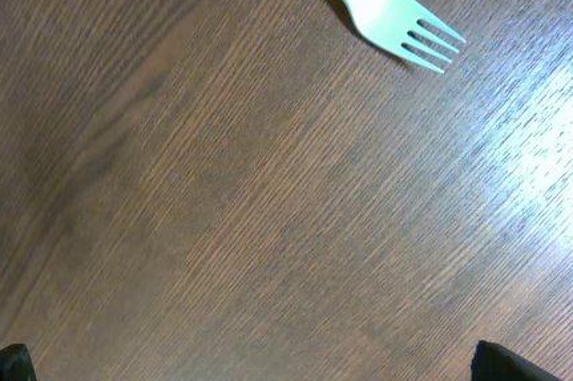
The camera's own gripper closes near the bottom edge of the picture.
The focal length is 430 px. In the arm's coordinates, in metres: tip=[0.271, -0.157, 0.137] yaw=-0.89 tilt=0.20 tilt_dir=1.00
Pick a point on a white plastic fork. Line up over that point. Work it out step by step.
White plastic fork: pixel (388, 15)
Where the gripper would land: (260, 211)
Offset right in the image ≈ 0.059 m
Offset up in the image ≈ 0.099 m
Image right, in the arm's axes = (cos(yaw), sin(yaw)) = (cos(-0.89), sin(-0.89)) = (0.629, -0.777)
Image up, in the arm's axes = (-sin(yaw), cos(yaw)) = (0.777, 0.629)
Move = offset right × image right + offset up × image up = 0.059 × (0.629, -0.777) + 0.099 × (0.777, 0.629) = (0.114, 0.016) m
New position = tip + move = (0.271, -0.157) + (0.114, 0.016) = (0.385, -0.141) m
Distance to move = √(0.114² + 0.016²) = 0.115 m
Lined up before moving (within 0.02 m)? 0.115 ≥ 0.02, so no
